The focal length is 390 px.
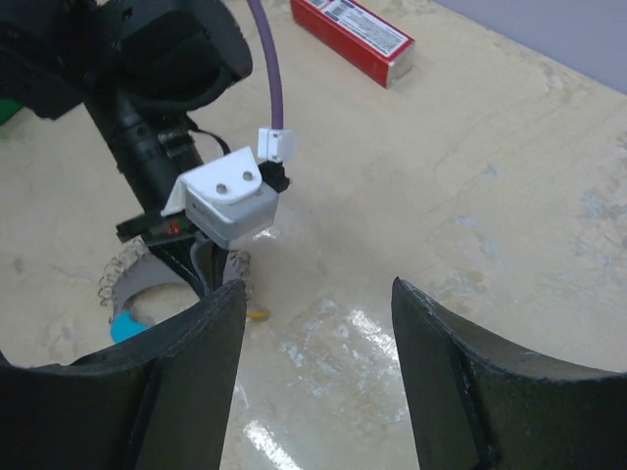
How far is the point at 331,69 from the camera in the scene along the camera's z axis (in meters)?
0.515

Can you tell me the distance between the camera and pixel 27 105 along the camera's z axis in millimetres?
222

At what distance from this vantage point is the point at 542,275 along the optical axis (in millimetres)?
390

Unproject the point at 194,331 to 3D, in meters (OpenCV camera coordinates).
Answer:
(-0.031, 0.022, 0.093)

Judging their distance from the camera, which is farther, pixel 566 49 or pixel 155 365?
pixel 566 49

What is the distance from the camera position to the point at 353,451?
1.176ft

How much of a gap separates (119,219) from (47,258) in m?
0.099

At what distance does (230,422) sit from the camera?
381 mm

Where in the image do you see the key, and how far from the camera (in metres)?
(257, 315), 0.408 metres

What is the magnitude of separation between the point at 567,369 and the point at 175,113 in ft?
0.873

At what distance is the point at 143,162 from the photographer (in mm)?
260

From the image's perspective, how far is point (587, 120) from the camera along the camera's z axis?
44.2 centimetres

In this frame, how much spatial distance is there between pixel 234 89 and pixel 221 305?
475 millimetres

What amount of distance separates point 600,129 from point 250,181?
1.414 ft

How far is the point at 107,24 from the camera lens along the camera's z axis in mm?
218

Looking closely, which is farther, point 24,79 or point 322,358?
point 322,358

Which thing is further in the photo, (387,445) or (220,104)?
(220,104)

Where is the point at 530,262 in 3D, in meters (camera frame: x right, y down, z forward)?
(0.216, 0.023, 0.396)
